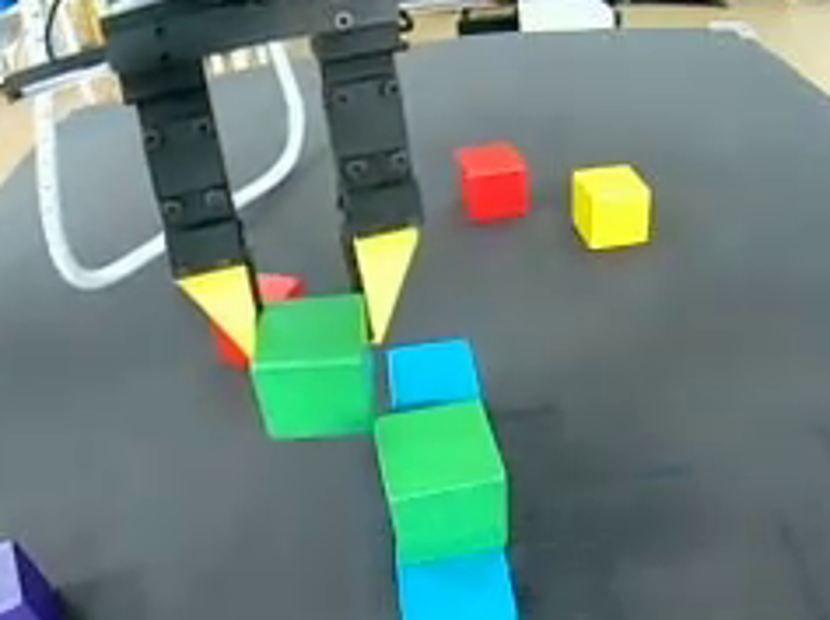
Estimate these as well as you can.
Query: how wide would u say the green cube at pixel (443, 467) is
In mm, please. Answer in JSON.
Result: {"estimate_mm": 29}
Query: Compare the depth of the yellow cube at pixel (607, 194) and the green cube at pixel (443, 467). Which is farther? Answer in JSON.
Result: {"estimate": "yellow cube"}
